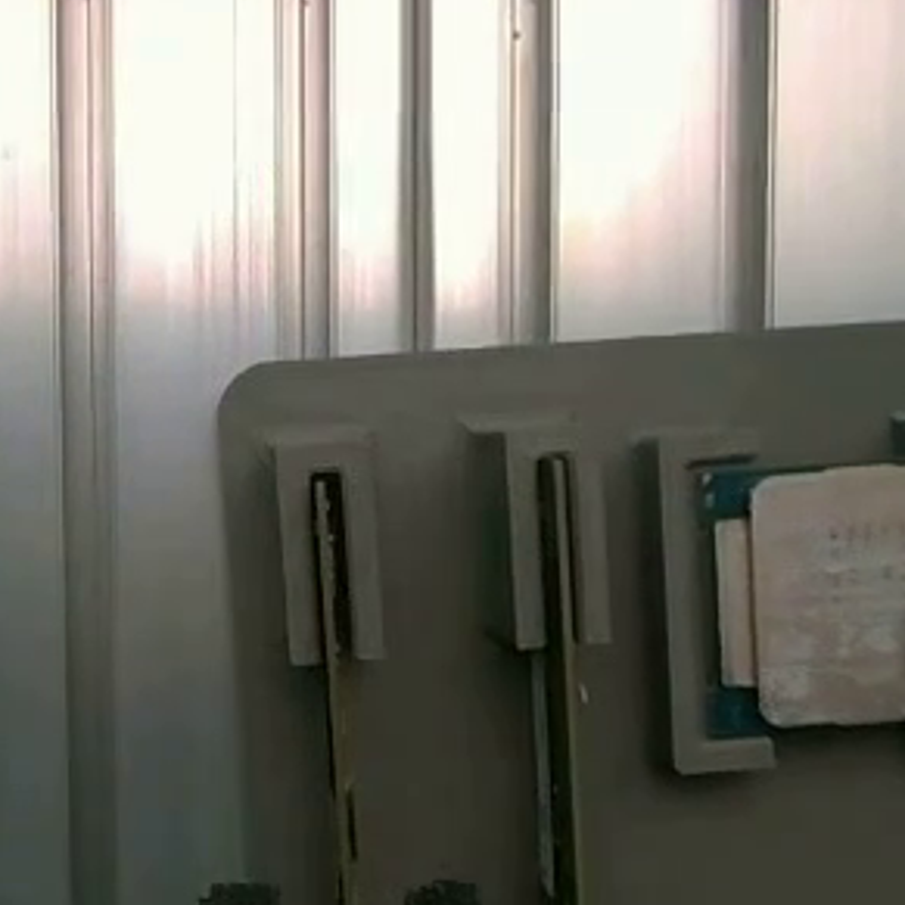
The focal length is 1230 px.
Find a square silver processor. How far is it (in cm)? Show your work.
Pixel: (859, 573)
Endpoints: (853, 469), (864, 723)
Size in the image = √((864 − 853)² + (723 − 469)²) = 254 px
Physical size ≈ 4.3 cm
Depth = focal length × physical size ÷ size in the image = 1230 × 4.3 ÷ 254 = 20.8 cm
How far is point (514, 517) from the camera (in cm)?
19.6
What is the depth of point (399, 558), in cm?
21.5
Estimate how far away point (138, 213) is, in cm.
21.8
